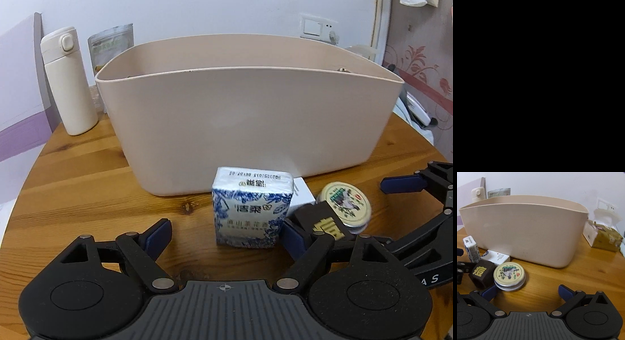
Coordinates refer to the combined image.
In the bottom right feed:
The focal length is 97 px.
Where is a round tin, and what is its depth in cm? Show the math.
Pixel: (509, 274)
Edge pixels: (493, 279), (525, 273)
Apparent span = sqrt((525 - 493)^2 + (279 - 273)^2) = 33 px
Physical span ≈ 5.1 cm
Depth = focal length * physical span / apparent span = 97 * 5.1 / 33 = 15.0 cm
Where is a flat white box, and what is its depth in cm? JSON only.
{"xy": [495, 258], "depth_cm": 19.3}
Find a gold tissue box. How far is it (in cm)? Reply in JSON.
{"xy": [603, 236], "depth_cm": 22.1}
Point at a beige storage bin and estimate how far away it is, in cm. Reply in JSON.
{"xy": [524, 230], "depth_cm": 14.2}
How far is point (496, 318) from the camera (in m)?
0.05
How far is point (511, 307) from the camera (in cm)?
13.4
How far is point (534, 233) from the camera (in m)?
0.14
